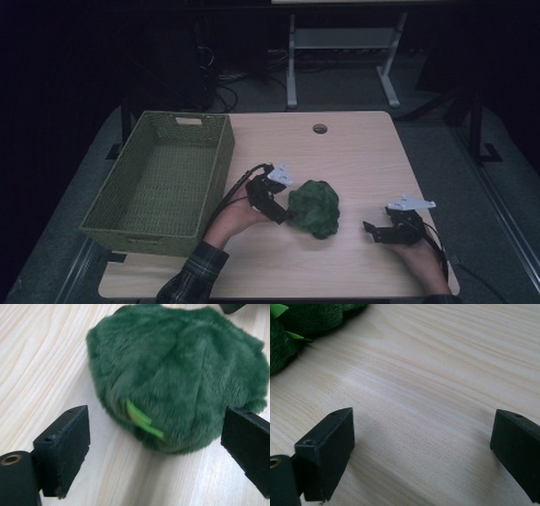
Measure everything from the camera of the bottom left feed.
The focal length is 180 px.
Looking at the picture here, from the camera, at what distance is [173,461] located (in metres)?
0.164

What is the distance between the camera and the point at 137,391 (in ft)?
0.339

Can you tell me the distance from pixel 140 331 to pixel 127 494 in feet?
0.439

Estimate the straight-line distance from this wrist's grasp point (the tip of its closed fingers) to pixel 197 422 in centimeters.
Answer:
2.8

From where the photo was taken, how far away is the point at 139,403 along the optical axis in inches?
4.06

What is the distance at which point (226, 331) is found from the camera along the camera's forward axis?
13.0 cm

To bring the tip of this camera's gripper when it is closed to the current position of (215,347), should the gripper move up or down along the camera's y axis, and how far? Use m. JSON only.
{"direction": "up", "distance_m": 0.047}

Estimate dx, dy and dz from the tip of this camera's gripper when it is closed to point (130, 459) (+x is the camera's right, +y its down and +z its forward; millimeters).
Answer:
(-17, 43, 53)

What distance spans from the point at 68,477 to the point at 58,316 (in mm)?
228

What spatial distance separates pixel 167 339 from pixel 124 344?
0.121 feet

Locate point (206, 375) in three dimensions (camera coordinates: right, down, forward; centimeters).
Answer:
(4.6, -1.9, 11.7)

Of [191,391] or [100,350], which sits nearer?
[191,391]

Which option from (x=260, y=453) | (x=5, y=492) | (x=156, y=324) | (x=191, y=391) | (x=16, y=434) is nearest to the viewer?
(x=5, y=492)

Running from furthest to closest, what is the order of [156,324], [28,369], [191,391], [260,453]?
1. [28,369]
2. [156,324]
3. [191,391]
4. [260,453]

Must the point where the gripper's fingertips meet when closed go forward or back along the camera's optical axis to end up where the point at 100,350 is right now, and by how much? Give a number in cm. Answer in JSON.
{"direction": "forward", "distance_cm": 3.8}

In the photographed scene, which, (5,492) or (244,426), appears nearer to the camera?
(5,492)

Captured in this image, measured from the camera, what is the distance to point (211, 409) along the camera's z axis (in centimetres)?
12.0

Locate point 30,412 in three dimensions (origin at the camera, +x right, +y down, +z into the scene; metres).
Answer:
(-0.105, 0.007, 0.188)

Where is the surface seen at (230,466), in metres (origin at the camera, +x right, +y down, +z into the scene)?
(0.086, 0.055, 0.160)

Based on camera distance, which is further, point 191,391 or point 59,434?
point 191,391

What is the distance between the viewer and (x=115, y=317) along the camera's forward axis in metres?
0.156

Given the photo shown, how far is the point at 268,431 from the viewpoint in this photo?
0.223ft

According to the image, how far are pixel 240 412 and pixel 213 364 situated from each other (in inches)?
1.85

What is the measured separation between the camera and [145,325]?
0.139m

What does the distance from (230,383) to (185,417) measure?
0.144ft

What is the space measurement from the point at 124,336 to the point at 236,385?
0.090 m

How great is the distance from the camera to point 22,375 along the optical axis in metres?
0.205
